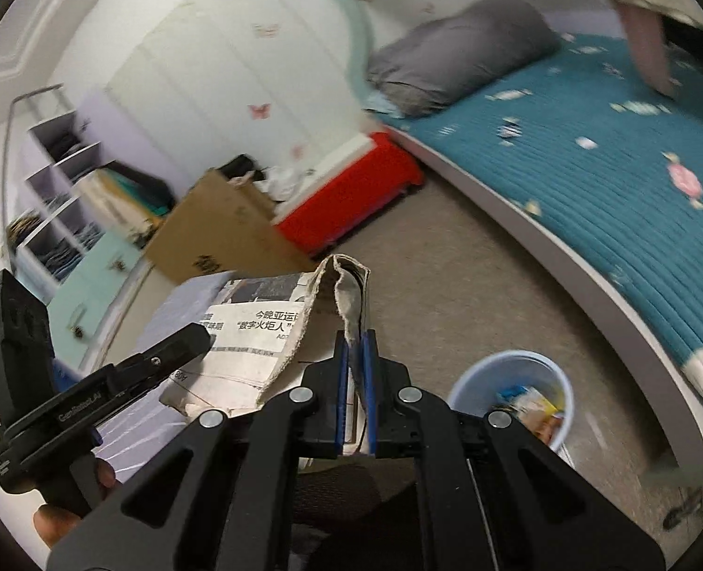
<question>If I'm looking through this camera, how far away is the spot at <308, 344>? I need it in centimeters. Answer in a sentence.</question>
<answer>The distance from the camera to the spot at <308, 344> is 13.1 cm.</answer>
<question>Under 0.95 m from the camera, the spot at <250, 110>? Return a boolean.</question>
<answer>false</answer>
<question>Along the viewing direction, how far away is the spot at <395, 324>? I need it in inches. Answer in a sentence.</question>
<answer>The distance between the lens and the spot at <395, 324> is 42.8 in.</answer>
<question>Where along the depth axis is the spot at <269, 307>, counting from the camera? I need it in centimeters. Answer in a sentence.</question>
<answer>From the lens, the spot at <269, 307> is about 15.6 cm away.</answer>
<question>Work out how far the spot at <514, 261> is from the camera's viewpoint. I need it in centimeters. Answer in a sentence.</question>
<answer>The range from the camera to the spot at <514, 261> is 89.4 cm.</answer>
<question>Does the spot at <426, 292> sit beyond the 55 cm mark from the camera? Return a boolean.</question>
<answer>true</answer>
